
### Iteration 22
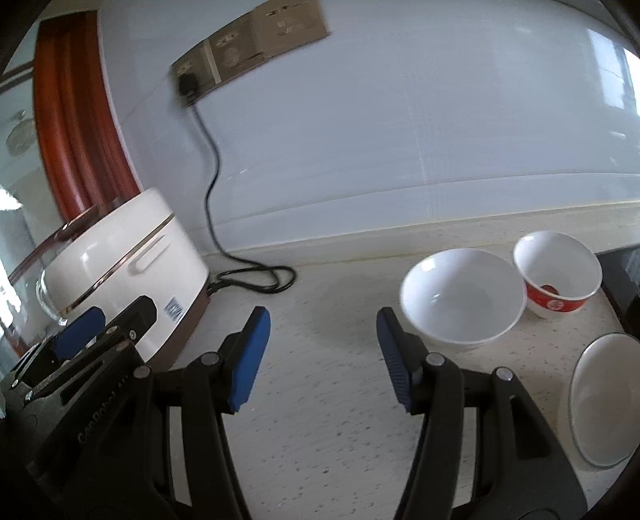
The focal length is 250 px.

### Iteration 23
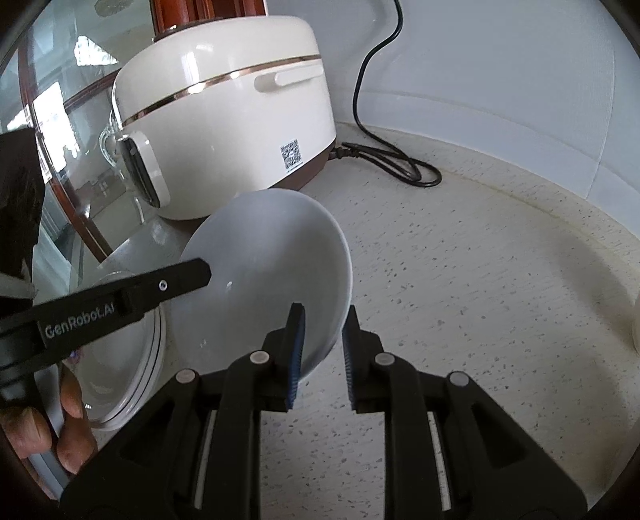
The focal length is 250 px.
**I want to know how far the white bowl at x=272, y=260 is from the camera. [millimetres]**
It's roughly 151 millimeters from the lens.

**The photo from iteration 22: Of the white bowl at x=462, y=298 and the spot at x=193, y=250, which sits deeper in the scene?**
It's the spot at x=193, y=250.

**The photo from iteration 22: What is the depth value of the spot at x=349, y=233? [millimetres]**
It's about 343 millimeters away.

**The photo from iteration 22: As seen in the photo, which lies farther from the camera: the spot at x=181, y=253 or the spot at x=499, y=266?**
The spot at x=181, y=253 is the farther one.

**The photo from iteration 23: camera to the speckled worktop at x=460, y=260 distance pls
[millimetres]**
Estimated at 183 millimeters.

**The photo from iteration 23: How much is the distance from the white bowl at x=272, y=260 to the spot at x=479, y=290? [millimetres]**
I'd say 153 millimeters.

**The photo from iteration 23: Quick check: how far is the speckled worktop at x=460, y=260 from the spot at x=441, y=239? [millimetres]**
It comes to 28 millimeters.

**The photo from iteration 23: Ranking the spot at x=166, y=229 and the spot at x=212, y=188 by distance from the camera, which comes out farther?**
It's the spot at x=166, y=229.

